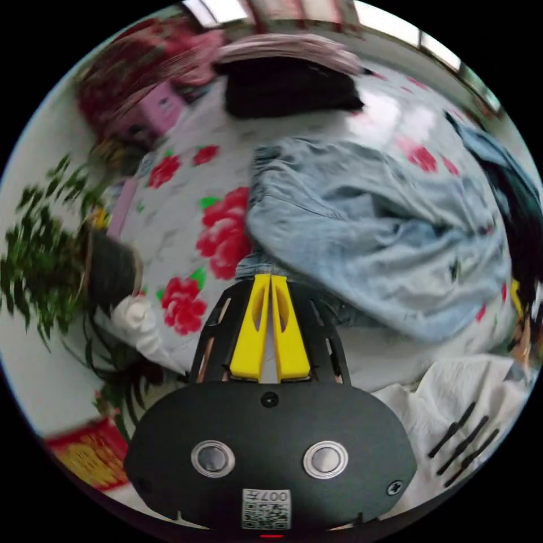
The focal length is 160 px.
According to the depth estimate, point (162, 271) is 0.34m from the camera.
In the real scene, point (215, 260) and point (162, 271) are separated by 0.16m, point to point.
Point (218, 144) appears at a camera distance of 0.34m.
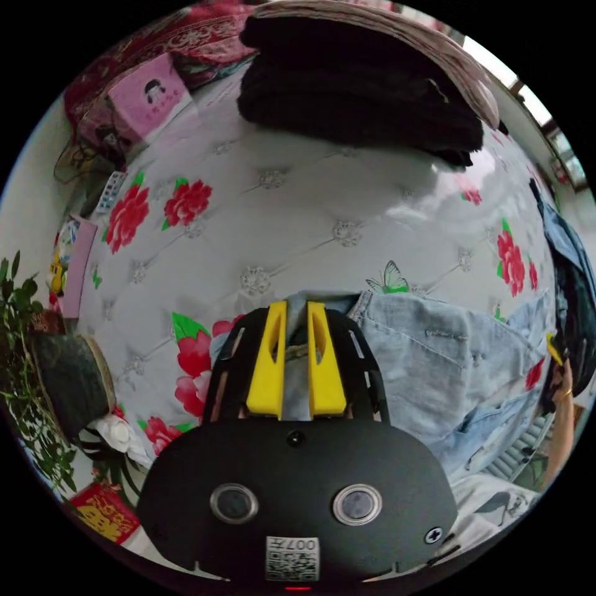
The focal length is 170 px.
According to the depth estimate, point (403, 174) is 0.20m from the camera.
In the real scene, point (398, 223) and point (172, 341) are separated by 0.34m, point to point.
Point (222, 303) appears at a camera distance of 0.20m.
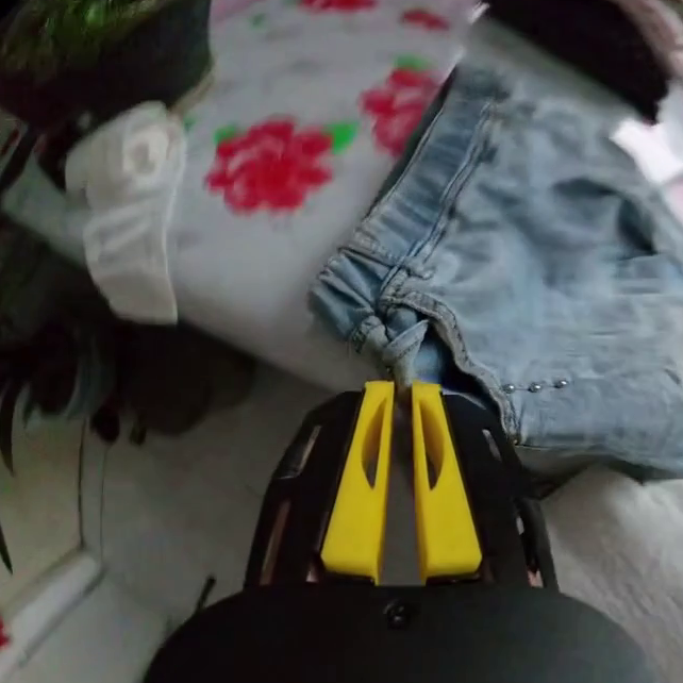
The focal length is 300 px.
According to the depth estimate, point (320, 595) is 0.04m from the camera.
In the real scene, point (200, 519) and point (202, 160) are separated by 1.33m, point to point.
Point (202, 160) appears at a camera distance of 0.30m.
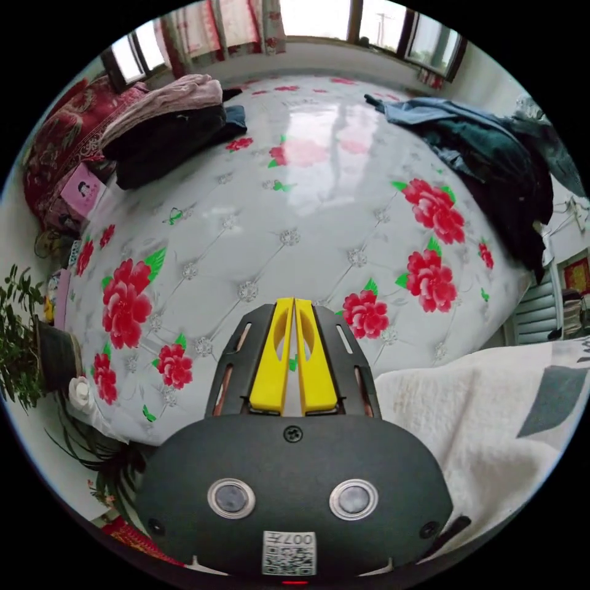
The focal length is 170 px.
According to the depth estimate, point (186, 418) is 0.23m from the camera.
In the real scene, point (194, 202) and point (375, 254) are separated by 0.41m, point to point.
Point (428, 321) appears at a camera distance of 0.27m.
